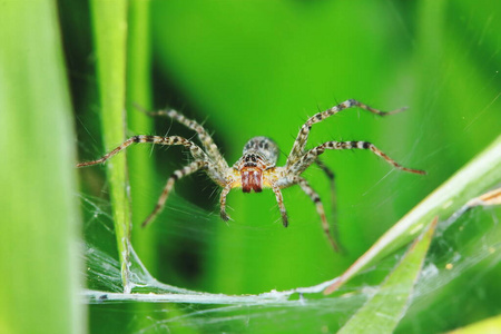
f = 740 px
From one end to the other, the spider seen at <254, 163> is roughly 3.0 centimeters.
